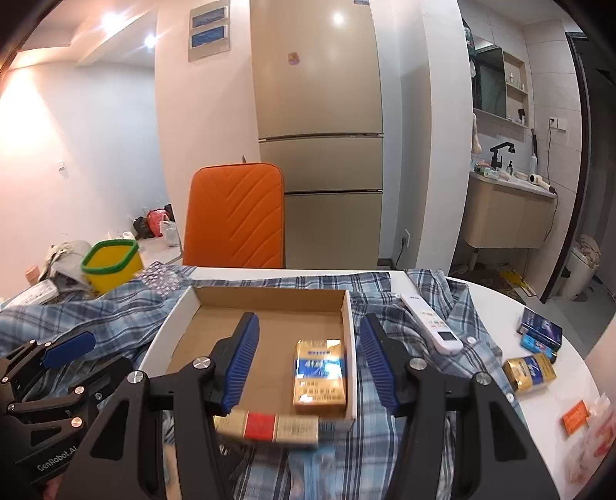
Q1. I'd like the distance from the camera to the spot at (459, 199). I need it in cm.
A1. 100.8 centimetres

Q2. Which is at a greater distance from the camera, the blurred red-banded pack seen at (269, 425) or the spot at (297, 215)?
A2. The spot at (297, 215)

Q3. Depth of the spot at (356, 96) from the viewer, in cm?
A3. 77.1 centimetres

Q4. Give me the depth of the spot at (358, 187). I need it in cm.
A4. 96.8 centimetres

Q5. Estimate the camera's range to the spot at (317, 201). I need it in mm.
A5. 1013 millimetres

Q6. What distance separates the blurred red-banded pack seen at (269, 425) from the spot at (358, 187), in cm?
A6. 95.6 centimetres

